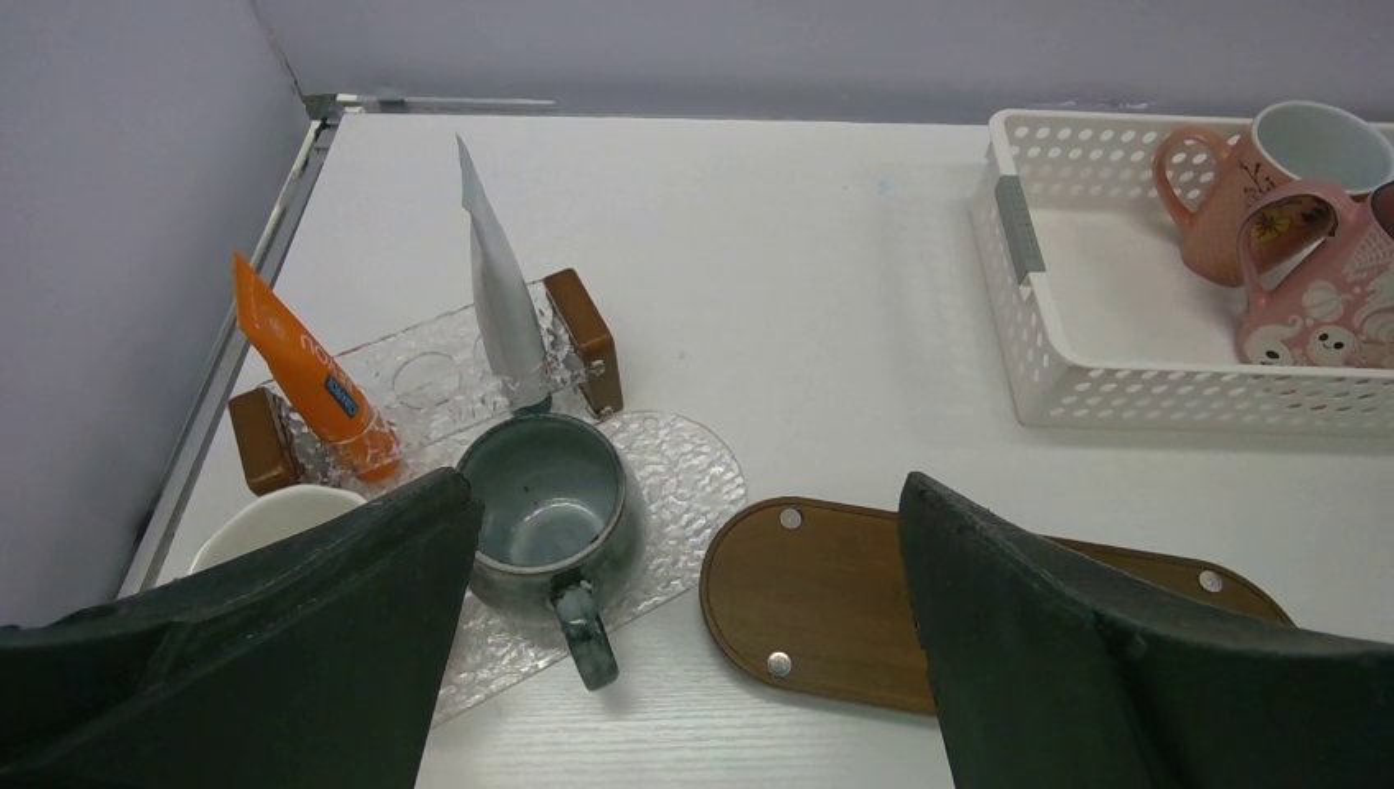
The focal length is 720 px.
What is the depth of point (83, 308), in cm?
40.1
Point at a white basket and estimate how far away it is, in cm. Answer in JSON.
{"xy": [1115, 324], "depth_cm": 48.6}
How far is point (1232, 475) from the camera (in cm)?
43.2
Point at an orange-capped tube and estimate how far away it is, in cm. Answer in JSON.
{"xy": [341, 418], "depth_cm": 34.8}
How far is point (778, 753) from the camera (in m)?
0.350
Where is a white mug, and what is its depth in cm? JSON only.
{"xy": [293, 508], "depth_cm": 29.2}
